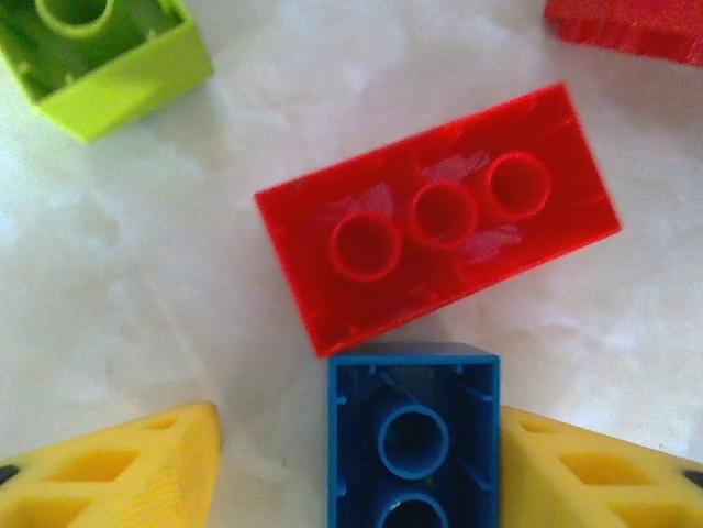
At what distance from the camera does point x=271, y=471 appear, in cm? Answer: 9.7 cm
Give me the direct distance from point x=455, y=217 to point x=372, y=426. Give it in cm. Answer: 4.2 cm
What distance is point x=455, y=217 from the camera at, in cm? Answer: 8.3 cm
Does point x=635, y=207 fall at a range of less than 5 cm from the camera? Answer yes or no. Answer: no
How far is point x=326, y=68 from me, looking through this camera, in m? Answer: 0.102 m
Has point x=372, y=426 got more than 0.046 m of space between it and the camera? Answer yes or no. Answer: yes
